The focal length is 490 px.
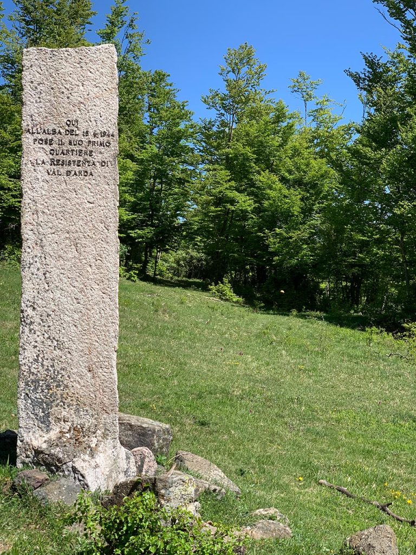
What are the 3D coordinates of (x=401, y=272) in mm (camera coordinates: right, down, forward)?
(11480, -273, 29250)

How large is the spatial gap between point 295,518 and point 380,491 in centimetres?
256

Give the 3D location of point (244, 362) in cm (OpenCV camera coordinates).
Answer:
(119, 275, 1599)

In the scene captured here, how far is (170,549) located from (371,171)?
28.5 meters

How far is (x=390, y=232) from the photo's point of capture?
28438mm

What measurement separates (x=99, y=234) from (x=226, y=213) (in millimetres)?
35451

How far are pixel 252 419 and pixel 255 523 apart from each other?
5.34 meters

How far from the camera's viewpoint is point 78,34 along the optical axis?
127 feet

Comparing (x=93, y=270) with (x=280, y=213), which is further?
(x=280, y=213)

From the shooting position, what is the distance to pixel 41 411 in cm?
595

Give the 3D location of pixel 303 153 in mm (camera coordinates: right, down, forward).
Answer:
(7672, -9976, 39594)

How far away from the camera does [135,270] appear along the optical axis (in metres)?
37.2

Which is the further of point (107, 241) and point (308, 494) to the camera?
point (308, 494)

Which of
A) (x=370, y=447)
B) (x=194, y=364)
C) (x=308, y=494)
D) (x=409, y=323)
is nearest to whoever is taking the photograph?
(x=308, y=494)

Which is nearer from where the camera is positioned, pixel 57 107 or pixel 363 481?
pixel 57 107

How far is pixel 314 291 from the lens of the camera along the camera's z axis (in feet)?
128

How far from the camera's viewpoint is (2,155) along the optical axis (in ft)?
102

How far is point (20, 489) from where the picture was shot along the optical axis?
5324 millimetres

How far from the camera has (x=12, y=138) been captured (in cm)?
3228

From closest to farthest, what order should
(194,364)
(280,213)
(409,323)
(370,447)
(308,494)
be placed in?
1. (308,494)
2. (370,447)
3. (194,364)
4. (409,323)
5. (280,213)

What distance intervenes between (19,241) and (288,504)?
33527 mm

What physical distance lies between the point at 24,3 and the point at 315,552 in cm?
4405

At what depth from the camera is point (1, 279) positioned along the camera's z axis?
20.0 m
